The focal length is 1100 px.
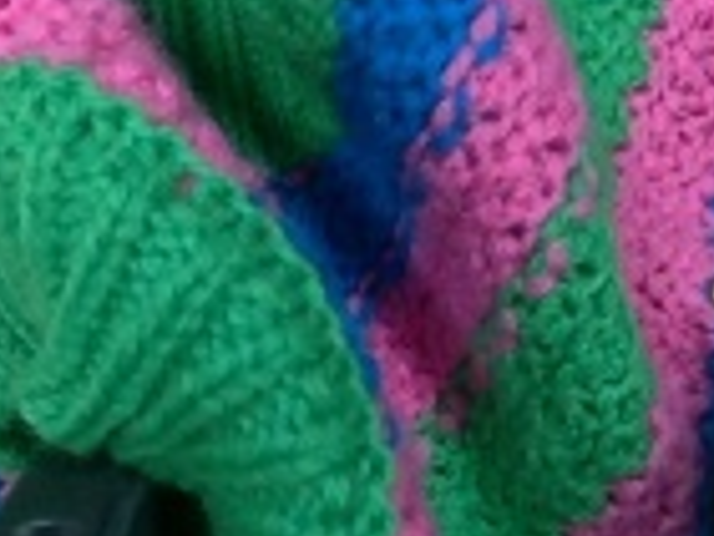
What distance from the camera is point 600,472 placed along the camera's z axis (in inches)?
3.41

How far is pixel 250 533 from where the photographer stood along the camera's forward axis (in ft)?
0.233

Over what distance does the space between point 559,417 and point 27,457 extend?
41 mm

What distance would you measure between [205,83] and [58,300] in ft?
0.101

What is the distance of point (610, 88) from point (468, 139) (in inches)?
0.79

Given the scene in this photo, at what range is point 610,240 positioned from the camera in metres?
0.085

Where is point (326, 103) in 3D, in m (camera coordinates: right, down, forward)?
(-0.002, -0.013, 0.087)

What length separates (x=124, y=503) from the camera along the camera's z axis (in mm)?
71

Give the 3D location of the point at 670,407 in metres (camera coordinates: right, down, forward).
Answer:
(0.026, 0.011, 0.089)

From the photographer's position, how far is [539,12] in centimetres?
8.5

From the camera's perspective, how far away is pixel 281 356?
69 millimetres

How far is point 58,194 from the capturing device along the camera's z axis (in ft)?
0.226

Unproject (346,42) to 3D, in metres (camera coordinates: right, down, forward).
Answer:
(-0.001, -0.017, 0.083)

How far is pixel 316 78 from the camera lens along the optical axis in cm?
8.7

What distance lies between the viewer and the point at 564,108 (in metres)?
0.083

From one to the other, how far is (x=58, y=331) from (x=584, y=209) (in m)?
0.039
